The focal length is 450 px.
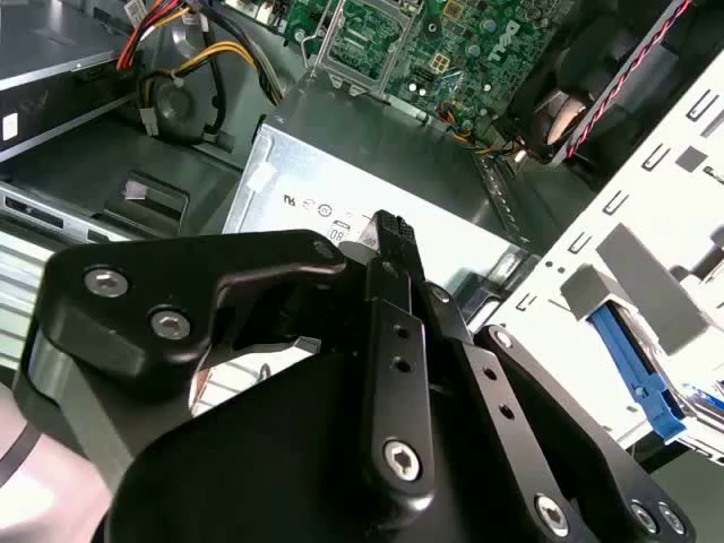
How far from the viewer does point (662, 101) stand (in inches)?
6.74

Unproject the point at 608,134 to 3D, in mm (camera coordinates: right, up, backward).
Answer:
(104, 57, -187)

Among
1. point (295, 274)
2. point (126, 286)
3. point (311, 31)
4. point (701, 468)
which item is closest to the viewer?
point (126, 286)

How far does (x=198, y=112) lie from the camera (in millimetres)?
336

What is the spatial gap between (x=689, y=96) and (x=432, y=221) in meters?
0.107

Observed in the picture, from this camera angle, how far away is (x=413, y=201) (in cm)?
20.7

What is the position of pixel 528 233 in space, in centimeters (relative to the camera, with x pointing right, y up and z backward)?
(8.9, 1.9, -23.7)

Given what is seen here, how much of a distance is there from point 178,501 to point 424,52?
30.3 centimetres

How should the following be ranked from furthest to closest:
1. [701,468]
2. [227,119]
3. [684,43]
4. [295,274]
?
[701,468] > [227,119] > [684,43] > [295,274]

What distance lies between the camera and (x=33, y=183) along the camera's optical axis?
238 mm

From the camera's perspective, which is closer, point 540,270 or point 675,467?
point 540,270

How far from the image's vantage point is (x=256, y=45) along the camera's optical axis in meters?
0.297

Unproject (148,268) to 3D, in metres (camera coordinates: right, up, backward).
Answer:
(-0.038, 0.000, -0.081)

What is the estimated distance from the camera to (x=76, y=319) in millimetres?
66

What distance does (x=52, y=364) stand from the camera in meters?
0.071

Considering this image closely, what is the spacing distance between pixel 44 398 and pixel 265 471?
0.146 feet

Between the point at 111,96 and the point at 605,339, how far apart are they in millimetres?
403

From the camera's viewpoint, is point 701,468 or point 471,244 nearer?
point 471,244

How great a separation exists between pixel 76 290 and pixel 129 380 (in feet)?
0.054

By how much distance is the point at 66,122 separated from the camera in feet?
0.832

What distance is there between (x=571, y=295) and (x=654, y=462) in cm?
196.0

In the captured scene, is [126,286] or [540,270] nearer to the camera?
[126,286]

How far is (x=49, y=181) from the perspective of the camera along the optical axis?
9.64 inches
